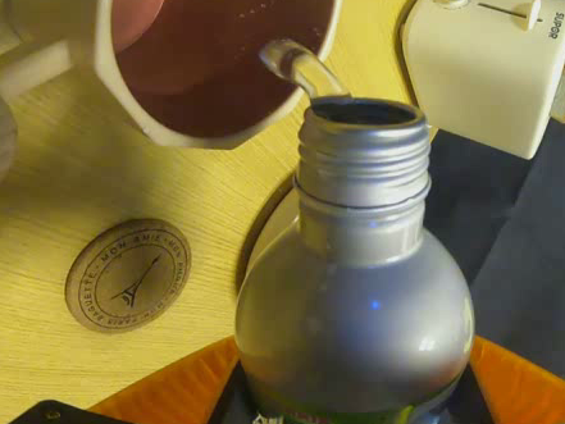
pixel x=95, y=133 camera range: 19.5 centimeters
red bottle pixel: not found
lens-to-small cream toaster distance: 30.2 centimeters
silver bottle position in the image: x=352, y=296
pixel of the round brown coaster: x=126, y=274
relative depth pixel x=556, y=301 wrt pixel x=33, y=281: 32.4 centimeters
